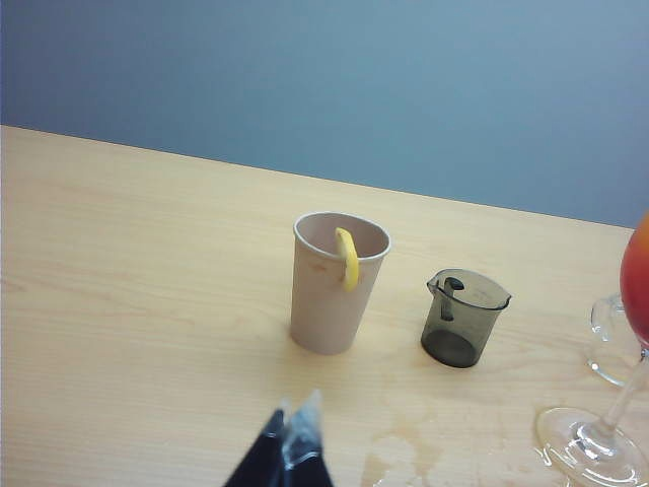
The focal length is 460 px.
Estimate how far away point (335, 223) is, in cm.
37.0
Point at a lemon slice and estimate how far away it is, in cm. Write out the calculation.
Location: (346, 246)
Endpoints: (343, 228), (353, 288)
Size in the image = sqrt((353 - 343)^2 + (288 - 228)^2) = 61 px
Physical size: about 4.0 cm
Depth = focal length * physical size / size in the image = 460 * 4.0 / 61 = 30.2 cm
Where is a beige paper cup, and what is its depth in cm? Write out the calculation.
Location: (326, 311)
Endpoints: (337, 352), (343, 214)
Size in the image = sqrt((343 - 337)^2 + (352 - 214)^2) = 138 px
Physical size: about 10.9 cm
Depth = focal length * physical size / size in the image = 460 * 10.9 / 138 = 36.3 cm
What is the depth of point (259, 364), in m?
0.33
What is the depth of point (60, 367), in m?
0.30
